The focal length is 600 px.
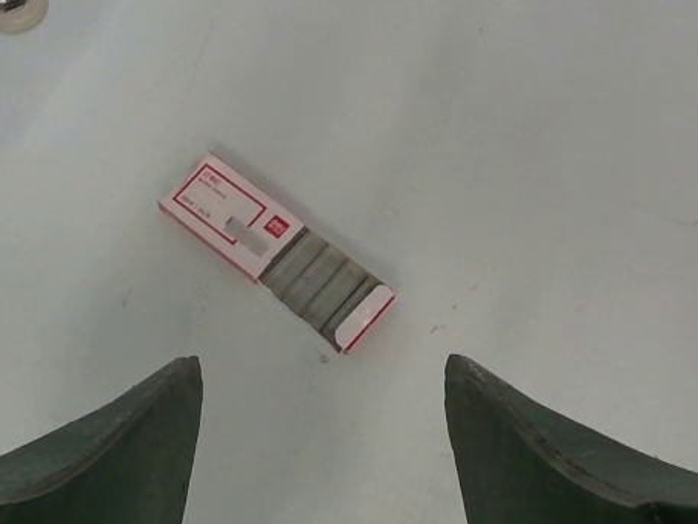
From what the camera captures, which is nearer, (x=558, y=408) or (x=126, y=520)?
(x=126, y=520)

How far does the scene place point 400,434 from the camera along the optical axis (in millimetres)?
280

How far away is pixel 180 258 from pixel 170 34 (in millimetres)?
141

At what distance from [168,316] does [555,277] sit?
7.78 inches

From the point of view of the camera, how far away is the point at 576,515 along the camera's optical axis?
7.1cm

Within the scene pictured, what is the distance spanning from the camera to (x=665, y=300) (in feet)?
1.012

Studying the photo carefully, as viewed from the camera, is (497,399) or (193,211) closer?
(497,399)

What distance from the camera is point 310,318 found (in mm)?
296

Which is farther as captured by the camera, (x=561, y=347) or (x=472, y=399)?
(x=561, y=347)

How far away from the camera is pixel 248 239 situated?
30.3 centimetres

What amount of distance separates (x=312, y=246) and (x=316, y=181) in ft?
0.131

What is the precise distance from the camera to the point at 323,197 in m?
0.321

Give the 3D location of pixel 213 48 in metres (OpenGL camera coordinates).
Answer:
(-0.079, 0.124, -0.352)

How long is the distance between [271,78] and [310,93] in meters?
0.025

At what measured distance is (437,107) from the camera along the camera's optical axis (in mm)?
342

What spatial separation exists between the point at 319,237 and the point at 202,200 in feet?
0.212

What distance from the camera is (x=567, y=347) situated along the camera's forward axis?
298 millimetres

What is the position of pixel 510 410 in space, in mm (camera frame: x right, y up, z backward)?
(28, -26, -104)

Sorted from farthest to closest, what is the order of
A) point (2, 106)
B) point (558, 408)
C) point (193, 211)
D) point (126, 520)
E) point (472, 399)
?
1. point (2, 106)
2. point (193, 211)
3. point (558, 408)
4. point (472, 399)
5. point (126, 520)

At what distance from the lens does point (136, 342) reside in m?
0.290

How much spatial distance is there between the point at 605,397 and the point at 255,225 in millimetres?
193

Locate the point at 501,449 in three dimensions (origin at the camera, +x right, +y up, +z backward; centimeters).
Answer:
(2.6, -3.2, -10.1)

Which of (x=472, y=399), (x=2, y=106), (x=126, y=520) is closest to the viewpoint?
(x=126, y=520)
